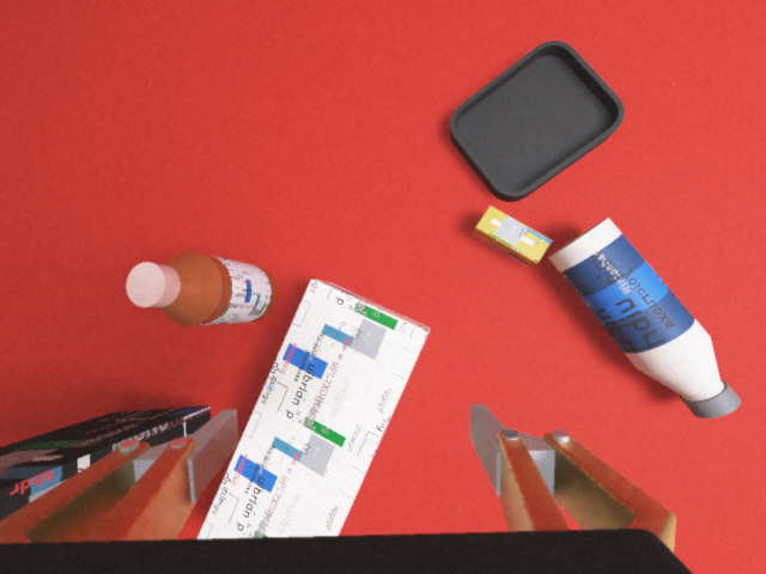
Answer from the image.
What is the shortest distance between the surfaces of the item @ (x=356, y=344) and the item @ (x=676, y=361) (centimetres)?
11.4cm
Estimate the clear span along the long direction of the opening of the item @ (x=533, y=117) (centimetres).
11.4cm
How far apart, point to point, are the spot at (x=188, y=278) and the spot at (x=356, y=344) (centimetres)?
13.2cm
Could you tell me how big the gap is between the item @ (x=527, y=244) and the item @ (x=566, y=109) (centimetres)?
1.7cm
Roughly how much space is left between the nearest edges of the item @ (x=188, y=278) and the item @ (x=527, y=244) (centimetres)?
19.8cm
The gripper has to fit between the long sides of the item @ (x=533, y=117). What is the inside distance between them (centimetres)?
9.3cm
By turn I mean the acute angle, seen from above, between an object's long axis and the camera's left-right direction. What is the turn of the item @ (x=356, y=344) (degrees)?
66 degrees
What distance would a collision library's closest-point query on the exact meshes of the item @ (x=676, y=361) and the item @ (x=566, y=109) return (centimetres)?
5.4cm
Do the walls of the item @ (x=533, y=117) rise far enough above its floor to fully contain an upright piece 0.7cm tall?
yes
